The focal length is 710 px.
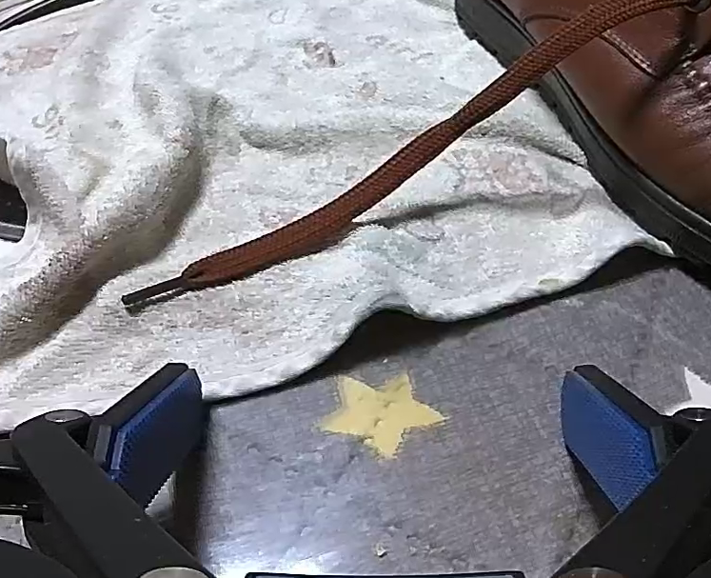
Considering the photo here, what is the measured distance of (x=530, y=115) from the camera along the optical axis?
0.242 metres

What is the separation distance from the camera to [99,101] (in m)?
0.266

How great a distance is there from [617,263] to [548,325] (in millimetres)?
34

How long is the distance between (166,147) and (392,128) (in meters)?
0.078

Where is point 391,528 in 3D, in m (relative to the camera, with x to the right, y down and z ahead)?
(0.007, 0.051, 0.146)

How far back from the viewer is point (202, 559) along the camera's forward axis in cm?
14.1

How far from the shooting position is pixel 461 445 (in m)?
0.160

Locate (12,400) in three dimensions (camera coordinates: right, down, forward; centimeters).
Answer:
(-8.5, 2.9, 16.1)

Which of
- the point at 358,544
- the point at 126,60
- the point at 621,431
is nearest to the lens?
the point at 621,431

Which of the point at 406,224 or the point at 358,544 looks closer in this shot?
the point at 358,544

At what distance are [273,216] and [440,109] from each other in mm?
74

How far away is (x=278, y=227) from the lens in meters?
0.212

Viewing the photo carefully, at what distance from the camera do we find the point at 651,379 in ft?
0.556

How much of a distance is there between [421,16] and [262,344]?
205 mm

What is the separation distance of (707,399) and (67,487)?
14.9cm

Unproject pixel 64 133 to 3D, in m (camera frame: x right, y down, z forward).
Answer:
(-0.110, -0.056, 0.247)

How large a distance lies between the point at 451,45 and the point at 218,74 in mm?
102

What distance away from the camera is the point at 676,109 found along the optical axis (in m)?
0.185

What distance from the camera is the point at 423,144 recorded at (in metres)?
0.197

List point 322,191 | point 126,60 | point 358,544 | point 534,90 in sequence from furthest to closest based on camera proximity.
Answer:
point 126,60
point 534,90
point 322,191
point 358,544

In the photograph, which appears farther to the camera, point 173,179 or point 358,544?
point 173,179

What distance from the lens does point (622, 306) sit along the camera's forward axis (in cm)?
18.7

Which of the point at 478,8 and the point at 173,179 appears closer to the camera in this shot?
the point at 173,179
